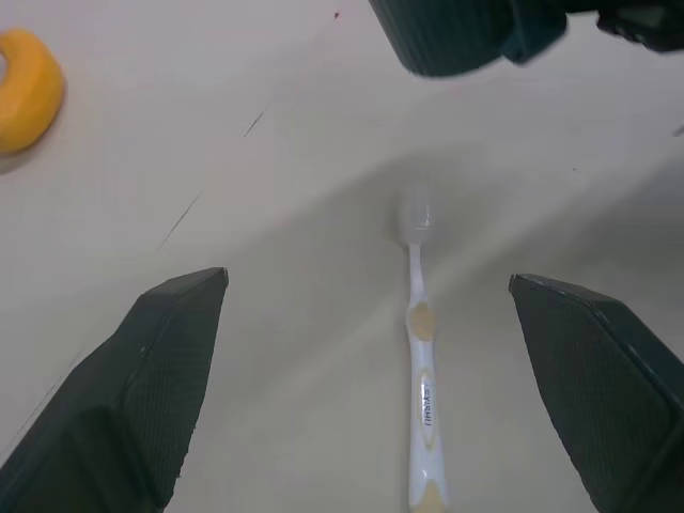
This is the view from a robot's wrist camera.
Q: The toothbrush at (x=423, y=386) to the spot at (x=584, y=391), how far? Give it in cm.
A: 13.7 centimetres.
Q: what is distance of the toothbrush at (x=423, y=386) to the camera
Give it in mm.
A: 205 millimetres.
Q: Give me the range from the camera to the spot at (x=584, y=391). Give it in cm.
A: 7.4 centimetres.
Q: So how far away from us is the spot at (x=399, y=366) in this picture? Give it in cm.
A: 21.6 centimetres.
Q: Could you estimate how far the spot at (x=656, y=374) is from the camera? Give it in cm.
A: 6.1 centimetres.
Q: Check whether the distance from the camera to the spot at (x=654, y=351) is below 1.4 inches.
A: No.
